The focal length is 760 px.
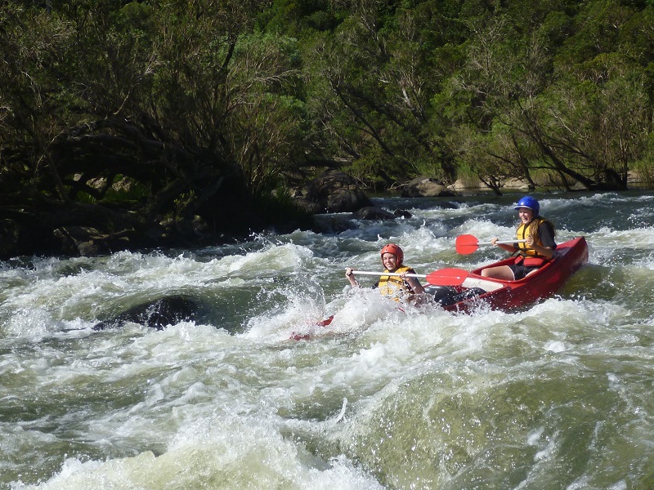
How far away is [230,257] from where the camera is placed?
12.5 metres

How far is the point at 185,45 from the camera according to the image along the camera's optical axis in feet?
48.3

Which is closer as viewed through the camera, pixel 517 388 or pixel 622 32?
pixel 517 388

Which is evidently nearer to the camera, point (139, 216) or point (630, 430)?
point (630, 430)

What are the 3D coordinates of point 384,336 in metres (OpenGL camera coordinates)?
(0.52, -0.83, -6.94)

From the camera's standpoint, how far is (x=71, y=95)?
12.9 m

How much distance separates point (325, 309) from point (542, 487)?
441 cm

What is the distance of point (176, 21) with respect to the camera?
14.7m

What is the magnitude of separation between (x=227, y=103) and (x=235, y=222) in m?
2.53

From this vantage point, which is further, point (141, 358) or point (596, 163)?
point (596, 163)

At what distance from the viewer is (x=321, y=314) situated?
795cm

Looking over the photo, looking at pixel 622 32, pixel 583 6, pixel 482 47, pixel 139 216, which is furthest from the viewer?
pixel 583 6

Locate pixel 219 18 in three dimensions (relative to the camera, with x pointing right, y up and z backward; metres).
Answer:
(-2.17, 4.57, -15.43)

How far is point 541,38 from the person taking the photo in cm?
2735

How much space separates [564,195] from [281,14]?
35243mm

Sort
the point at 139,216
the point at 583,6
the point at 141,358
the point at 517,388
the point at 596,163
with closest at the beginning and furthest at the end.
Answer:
the point at 517,388
the point at 141,358
the point at 139,216
the point at 596,163
the point at 583,6

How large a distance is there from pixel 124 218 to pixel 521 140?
14.2 m

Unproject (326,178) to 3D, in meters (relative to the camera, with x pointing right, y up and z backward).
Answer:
(-0.01, 1.90, -21.85)

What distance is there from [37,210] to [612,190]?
53.7ft

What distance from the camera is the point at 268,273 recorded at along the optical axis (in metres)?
11.1

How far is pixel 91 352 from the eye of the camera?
7.41 metres

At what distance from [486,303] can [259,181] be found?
10.7m

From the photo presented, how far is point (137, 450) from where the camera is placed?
475 centimetres
